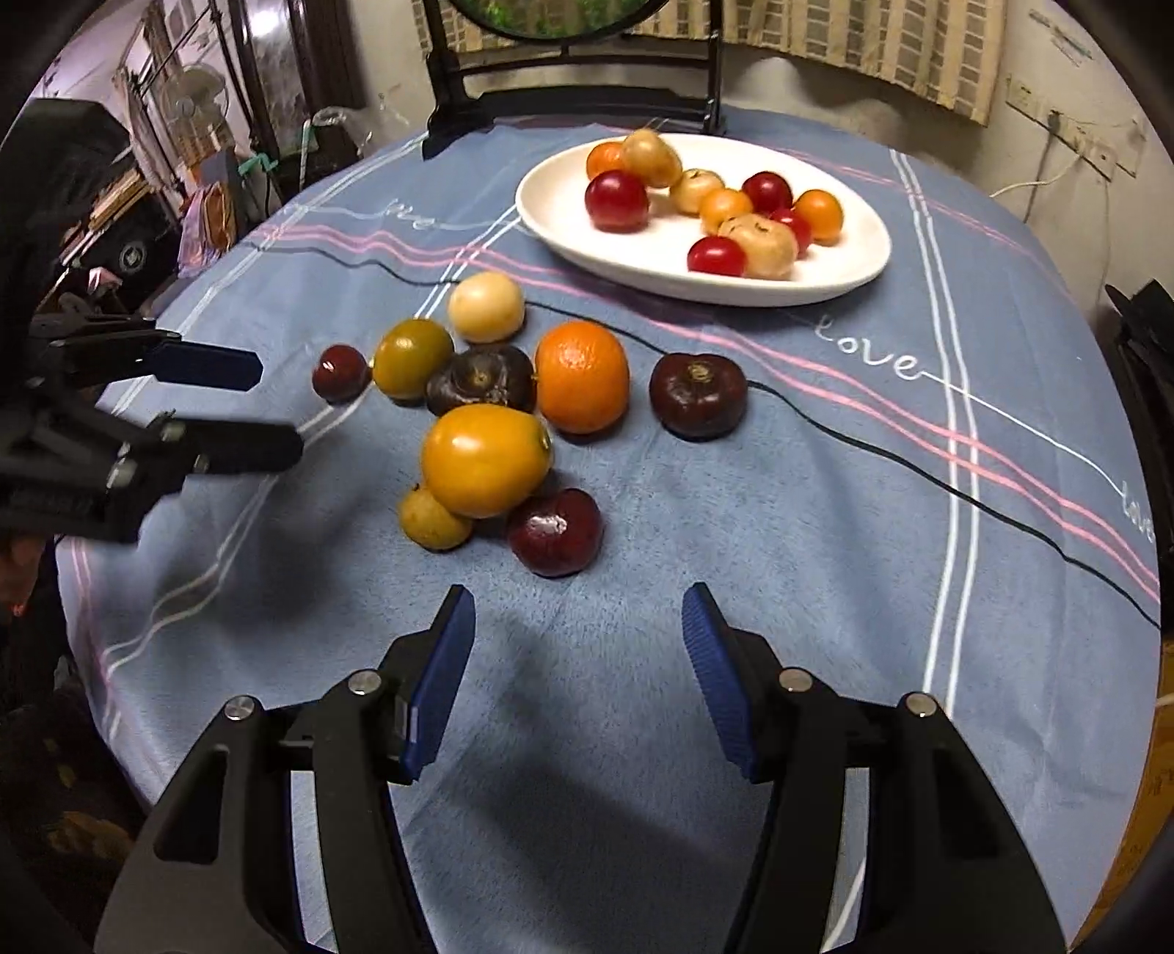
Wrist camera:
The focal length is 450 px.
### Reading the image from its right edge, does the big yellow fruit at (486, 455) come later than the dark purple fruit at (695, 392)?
yes

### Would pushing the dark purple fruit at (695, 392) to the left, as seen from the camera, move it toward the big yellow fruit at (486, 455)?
yes

